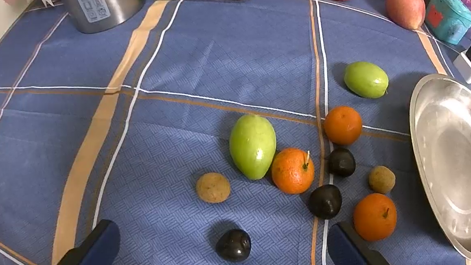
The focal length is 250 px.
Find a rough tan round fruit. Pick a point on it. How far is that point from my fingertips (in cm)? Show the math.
Where the fingertips would meet: pixel (220, 213), depth ~ 13.1 cm
Rough tan round fruit: pixel (213, 188), depth ~ 18.5 cm
Forward = object depth - fingertip depth = 18.5 - 13.1 = 5.4 cm
Right of the fingertips ~ -0.5 cm
Down from the fingertips ~ -0.5 cm
Straight-line distance = sqrt(forward**2 + right**2 + down**2) = sqrt(5.4**2 + (-0.5)**2 + (-0.5)**2) = 5.4 cm
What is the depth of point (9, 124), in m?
0.25
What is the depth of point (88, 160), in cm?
22.3
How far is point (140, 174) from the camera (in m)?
0.21
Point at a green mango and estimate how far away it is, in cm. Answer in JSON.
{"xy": [367, 79], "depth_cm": 21.6}
